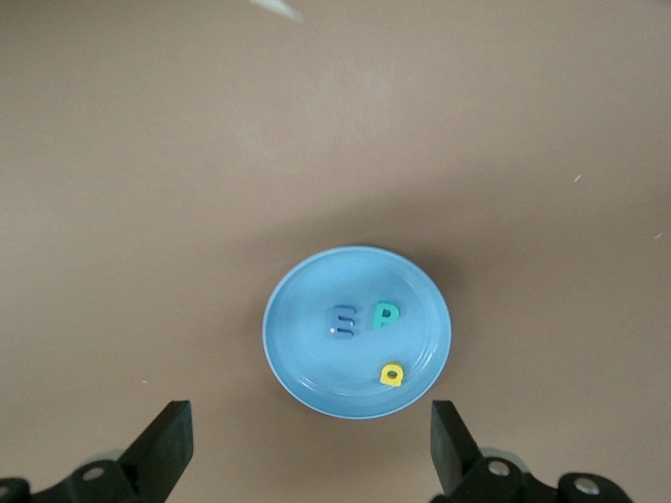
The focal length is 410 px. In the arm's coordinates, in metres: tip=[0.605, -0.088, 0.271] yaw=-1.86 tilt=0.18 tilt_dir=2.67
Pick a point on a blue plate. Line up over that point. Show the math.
Blue plate: pixel (358, 330)
Where the gripper would land: (336, 253)
Offset right in the picture: about 0.022 m
Offset up in the picture: about -0.092 m
Picture right, in the arm's axes = (cos(yaw), sin(yaw)) = (cos(-1.86), sin(-1.86)) = (-0.285, -0.958)
Picture up, in the arm's axes = (-sin(yaw), cos(yaw)) = (0.958, -0.285)
Move = offset right * picture right + offset up * picture up = 0.022 * (-0.285, -0.958) + (-0.092) * (0.958, -0.285) = (-0.094, 0.005) m
Goal = tip + move = (0.605, -0.088) + (-0.094, 0.005) = (0.511, -0.083) m
Length of the move = sqrt((-0.094)^2 + 0.005^2) = 0.094 m
Lined up before the move (within 0.02 m)? 0.094 >= 0.02, so no
